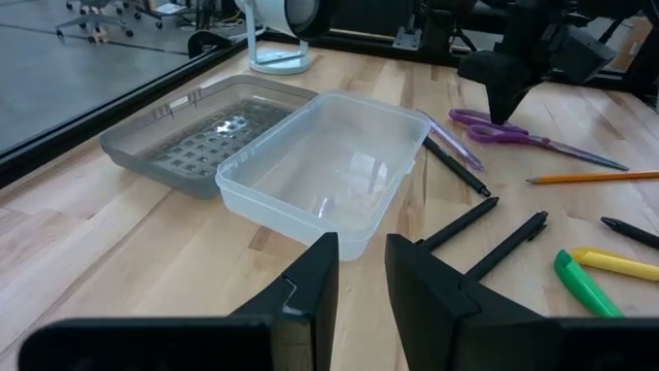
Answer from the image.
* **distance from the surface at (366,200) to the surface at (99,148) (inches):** 11
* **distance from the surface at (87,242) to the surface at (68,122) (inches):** 7
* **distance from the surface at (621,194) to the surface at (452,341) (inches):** 16
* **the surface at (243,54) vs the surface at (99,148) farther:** surface at (243,54)
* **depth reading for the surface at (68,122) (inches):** 14
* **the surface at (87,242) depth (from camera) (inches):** 10
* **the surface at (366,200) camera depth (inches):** 12
